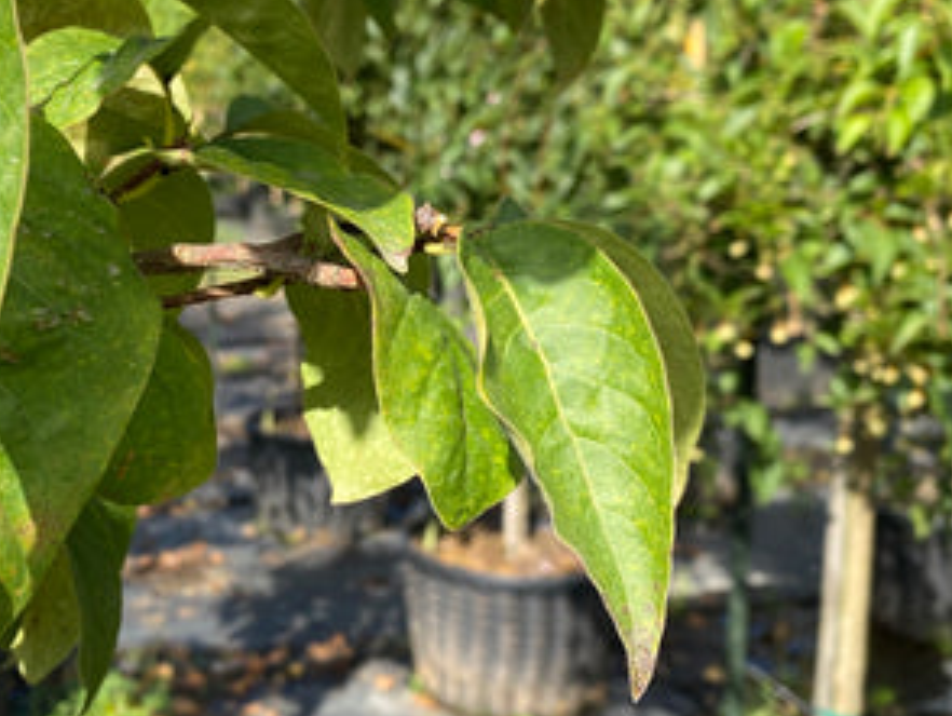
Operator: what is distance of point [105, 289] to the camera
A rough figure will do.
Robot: 34 cm.
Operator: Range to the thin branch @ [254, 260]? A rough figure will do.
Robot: 37 cm.
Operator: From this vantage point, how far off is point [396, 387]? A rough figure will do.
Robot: 35 cm.
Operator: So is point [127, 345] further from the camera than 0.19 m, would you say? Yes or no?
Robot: Yes.
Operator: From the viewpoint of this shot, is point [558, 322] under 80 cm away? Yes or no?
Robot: Yes.
